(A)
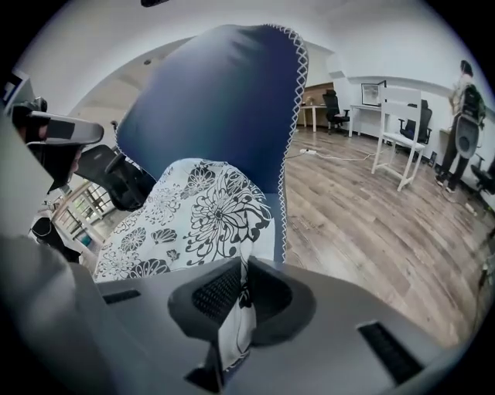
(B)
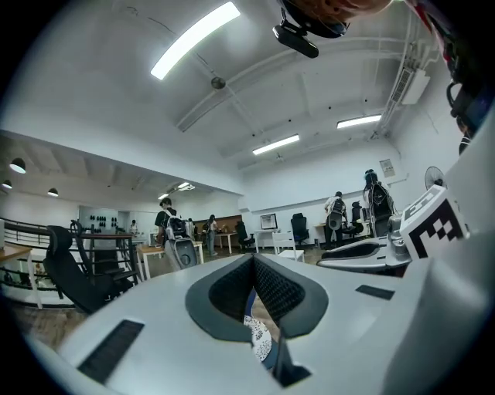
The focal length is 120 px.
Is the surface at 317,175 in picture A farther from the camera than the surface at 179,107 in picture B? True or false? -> false
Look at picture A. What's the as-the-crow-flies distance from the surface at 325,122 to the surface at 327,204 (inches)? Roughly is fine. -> 141 inches
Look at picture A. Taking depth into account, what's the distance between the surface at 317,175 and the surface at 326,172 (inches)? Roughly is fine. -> 5 inches
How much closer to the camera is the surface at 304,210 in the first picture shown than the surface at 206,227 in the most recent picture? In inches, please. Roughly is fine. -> 124 inches
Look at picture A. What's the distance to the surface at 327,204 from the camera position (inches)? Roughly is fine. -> 28 inches
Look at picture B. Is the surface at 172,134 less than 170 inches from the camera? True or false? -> true
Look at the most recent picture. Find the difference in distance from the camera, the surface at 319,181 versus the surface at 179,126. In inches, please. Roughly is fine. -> 41 inches
